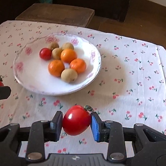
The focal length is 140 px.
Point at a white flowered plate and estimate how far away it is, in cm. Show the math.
Pixel: (29, 83)
Edges: (12, 66), (101, 62)
Size in the image = √((101 - 12)² + (66 - 62)²) = 89 px
Real size ≈ 18.2 cm
Depth = focal length · real size / size in the image = 140 · 18.2 / 89 = 28.6 cm
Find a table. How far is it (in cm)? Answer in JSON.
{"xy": [140, 72], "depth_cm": 30.3}
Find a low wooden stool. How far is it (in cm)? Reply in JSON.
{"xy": [56, 14], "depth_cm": 46.9}
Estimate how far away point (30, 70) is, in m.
0.295
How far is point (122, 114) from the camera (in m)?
0.243
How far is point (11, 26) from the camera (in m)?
0.426
